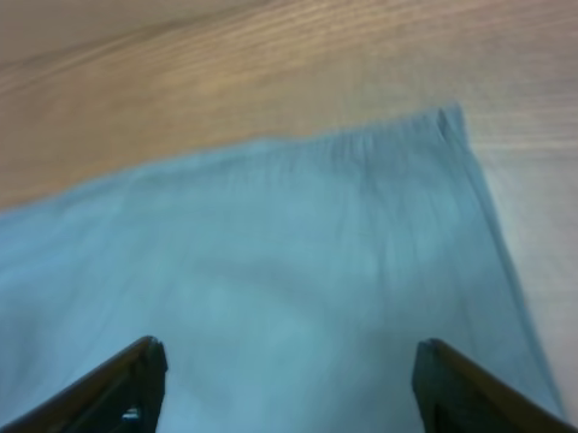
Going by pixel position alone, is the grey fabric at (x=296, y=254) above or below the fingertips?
above
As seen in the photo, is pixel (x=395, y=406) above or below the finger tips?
below
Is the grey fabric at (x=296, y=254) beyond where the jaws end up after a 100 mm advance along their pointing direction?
yes
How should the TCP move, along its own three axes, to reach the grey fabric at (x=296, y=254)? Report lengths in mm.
right 4, down 68 and forward 166
